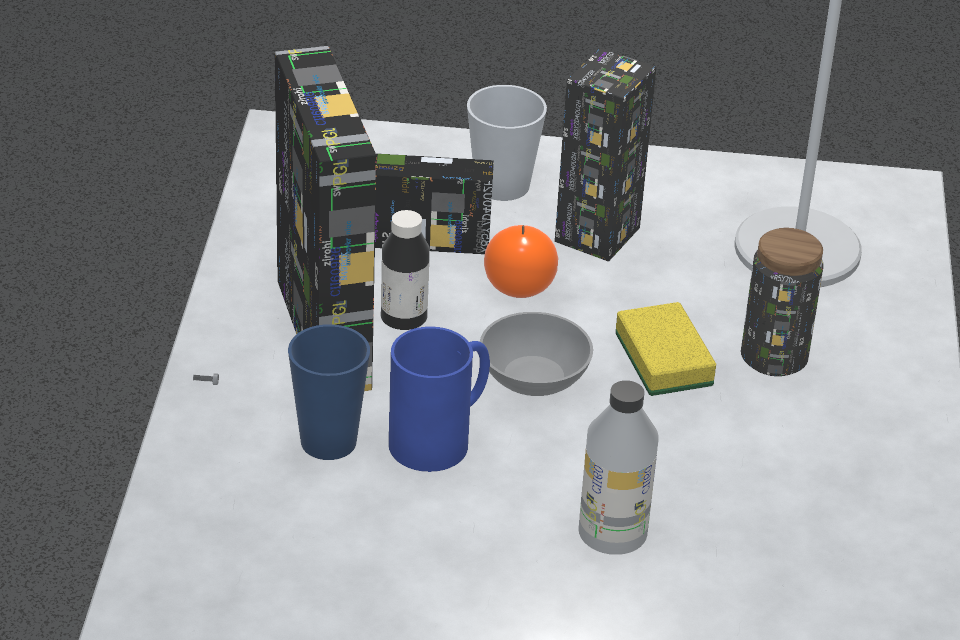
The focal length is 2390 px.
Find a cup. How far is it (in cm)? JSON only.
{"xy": [507, 135], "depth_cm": 255.5}
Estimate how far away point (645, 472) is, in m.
2.135
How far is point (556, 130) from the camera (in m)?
4.085
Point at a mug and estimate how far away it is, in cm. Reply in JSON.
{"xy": [433, 397], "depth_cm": 221.0}
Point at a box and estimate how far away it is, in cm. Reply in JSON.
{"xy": [604, 153], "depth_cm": 246.6}
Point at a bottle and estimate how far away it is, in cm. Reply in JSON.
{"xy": [618, 473], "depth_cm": 212.6}
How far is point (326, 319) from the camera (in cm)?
228.6
